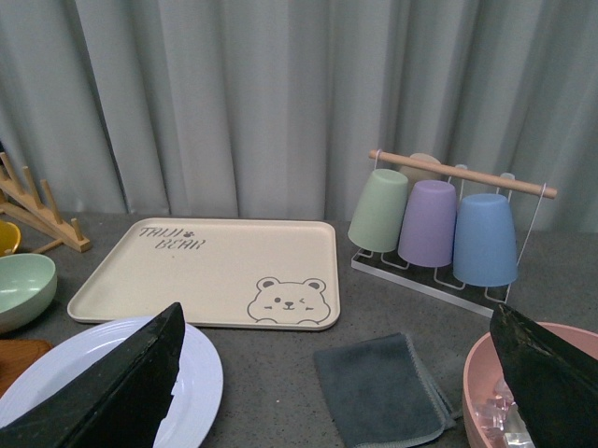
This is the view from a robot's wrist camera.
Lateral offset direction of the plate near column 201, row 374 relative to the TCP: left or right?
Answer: Left!
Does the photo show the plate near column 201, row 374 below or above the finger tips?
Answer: Below
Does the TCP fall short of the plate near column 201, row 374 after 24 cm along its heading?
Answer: no
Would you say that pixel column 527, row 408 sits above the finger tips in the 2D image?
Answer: No
